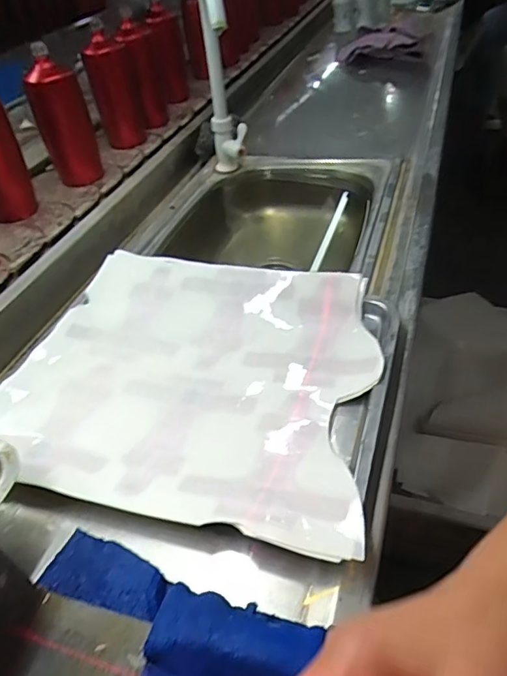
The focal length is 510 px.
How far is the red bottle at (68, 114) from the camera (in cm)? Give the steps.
Edges: (35, 41), (86, 186)
True size ≈ 25.9 cm
Size in pixels = √((86 - 35)² + (186 - 41)²) = 154 px
Depth = focal length · true size / size in pixels = 510 · 25.9 / 154 = 85.8 cm
